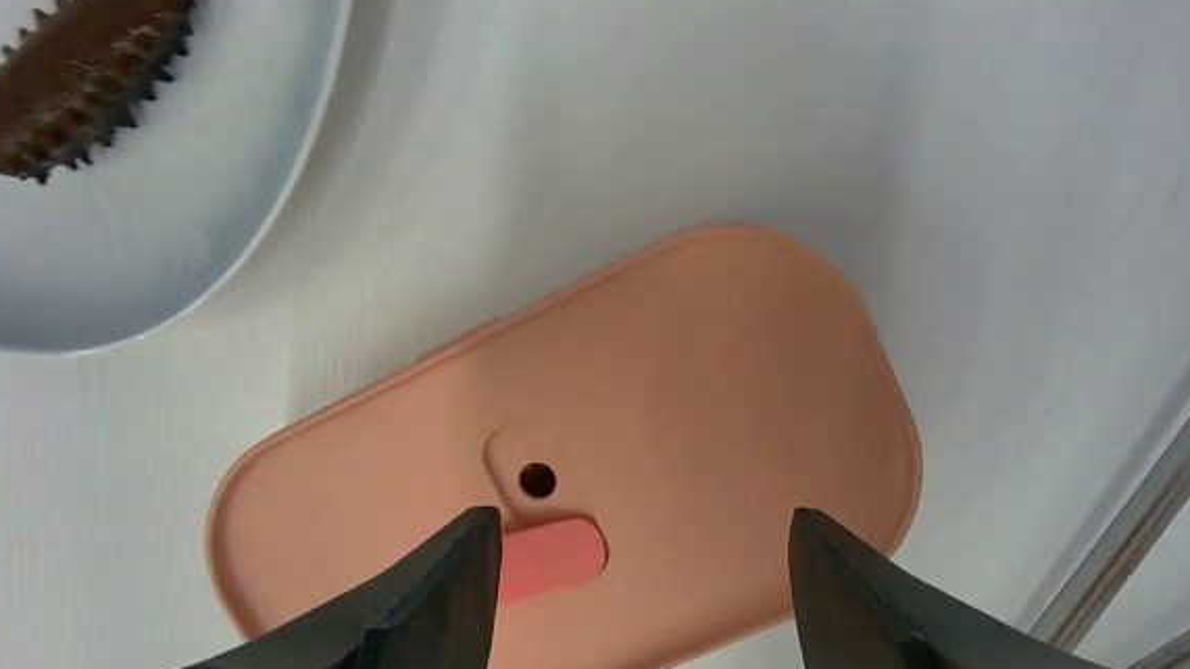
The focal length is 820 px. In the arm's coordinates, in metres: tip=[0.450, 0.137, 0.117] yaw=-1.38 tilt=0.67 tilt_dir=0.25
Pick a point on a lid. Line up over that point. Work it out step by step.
Lid: at (686, 409)
Spot straight below the gripper: (658, 446)
Offset right in the picture ≈ 0.007 m
Offset up in the picture ≈ 0.010 m
Picture right, in the arm's axes = (cos(yaw), sin(yaw)) = (cos(-1.38), sin(-1.38)) = (0.190, -0.982)
Picture up, in the arm's axes = (-sin(yaw), cos(yaw)) = (0.982, 0.190)
Move = offset right × picture right + offset up × picture up = 0.007 × (0.190, -0.982) + 0.010 × (0.982, 0.190) = (0.011, -0.005) m
Goal = tip + move = (0.450, 0.137) + (0.011, -0.005) = (0.461, 0.132) m
Length of the move = √(0.011² + (-0.005)²) = 0.012 m
Lined up already (within 0.02 m)? 0.012 < 0.02, so yes
